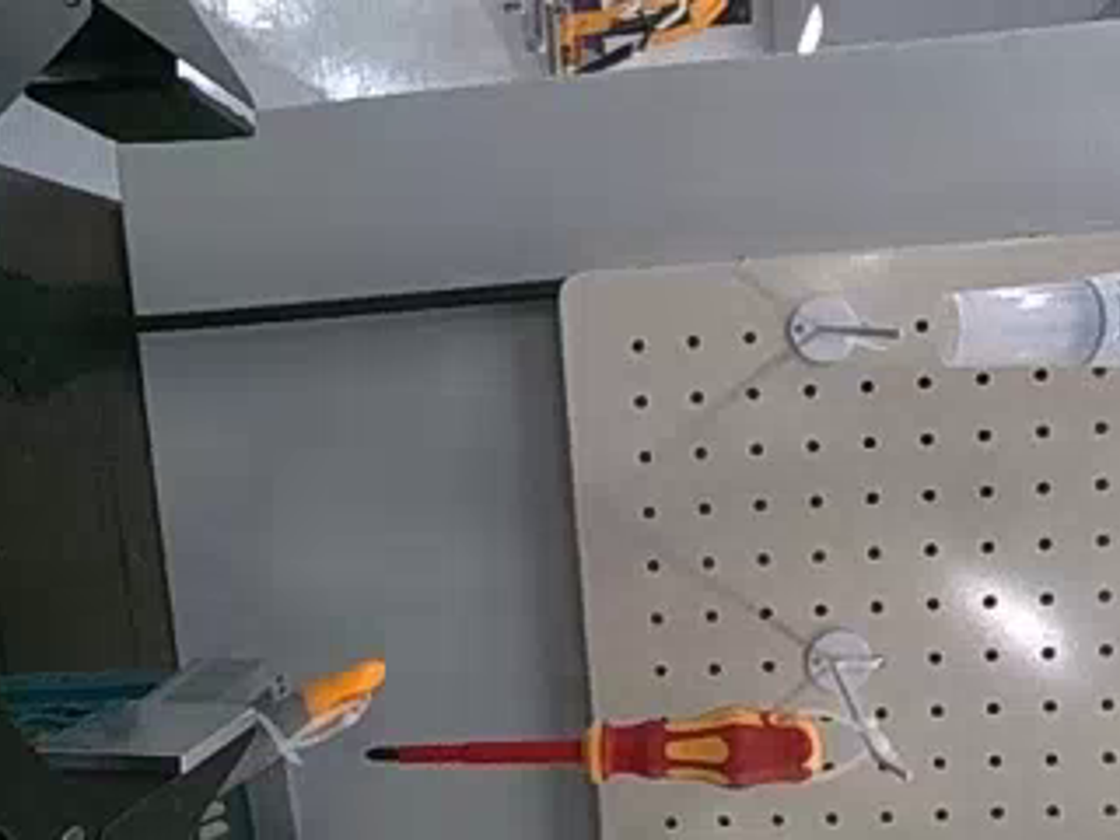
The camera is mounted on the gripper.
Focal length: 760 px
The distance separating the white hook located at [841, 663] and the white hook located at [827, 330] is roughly 17.3 centimeters.
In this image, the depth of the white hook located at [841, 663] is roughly 39.6 centimeters.
